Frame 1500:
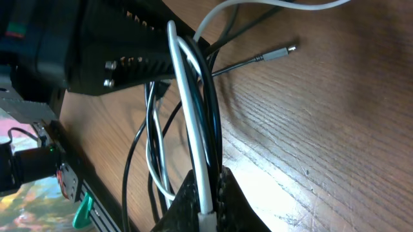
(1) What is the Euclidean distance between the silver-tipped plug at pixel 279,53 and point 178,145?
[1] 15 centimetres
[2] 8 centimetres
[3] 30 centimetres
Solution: [1] 15 centimetres
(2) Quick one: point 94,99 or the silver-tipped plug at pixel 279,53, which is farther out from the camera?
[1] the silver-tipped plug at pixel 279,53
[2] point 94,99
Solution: [2] point 94,99
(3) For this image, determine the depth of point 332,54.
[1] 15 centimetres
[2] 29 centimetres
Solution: [1] 15 centimetres
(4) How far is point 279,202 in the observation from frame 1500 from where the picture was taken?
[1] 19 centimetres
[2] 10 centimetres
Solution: [1] 19 centimetres
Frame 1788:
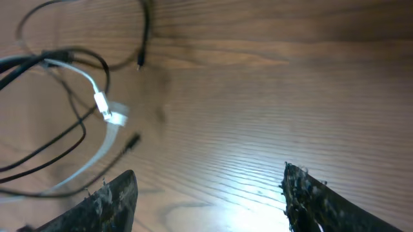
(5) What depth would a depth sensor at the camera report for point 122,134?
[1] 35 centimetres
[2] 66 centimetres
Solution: [1] 35 centimetres
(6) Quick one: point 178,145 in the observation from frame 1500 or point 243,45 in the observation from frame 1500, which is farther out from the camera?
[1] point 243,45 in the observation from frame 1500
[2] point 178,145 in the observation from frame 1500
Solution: [2] point 178,145 in the observation from frame 1500
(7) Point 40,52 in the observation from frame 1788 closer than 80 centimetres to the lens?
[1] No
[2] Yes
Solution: [2] Yes
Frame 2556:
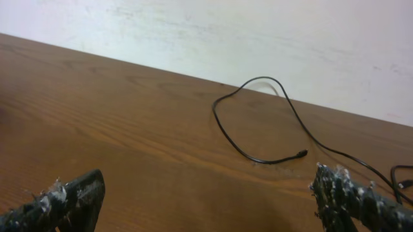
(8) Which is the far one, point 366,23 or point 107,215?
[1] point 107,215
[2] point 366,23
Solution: [2] point 366,23
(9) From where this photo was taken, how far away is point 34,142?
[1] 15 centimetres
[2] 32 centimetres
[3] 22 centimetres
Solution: [2] 32 centimetres
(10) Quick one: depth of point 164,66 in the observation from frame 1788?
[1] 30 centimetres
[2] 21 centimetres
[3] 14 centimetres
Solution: [1] 30 centimetres
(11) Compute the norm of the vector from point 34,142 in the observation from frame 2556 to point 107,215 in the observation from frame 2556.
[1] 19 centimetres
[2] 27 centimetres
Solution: [1] 19 centimetres
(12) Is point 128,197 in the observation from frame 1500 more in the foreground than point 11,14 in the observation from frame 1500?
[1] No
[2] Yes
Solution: [1] No
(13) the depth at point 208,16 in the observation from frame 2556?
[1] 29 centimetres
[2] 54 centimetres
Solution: [2] 54 centimetres
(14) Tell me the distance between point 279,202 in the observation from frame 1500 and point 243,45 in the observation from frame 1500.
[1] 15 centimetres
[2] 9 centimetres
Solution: [1] 15 centimetres
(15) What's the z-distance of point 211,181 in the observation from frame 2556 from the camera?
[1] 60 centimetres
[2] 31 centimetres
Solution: [2] 31 centimetres
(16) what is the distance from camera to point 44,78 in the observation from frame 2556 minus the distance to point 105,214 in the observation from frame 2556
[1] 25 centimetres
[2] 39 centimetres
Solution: [1] 25 centimetres
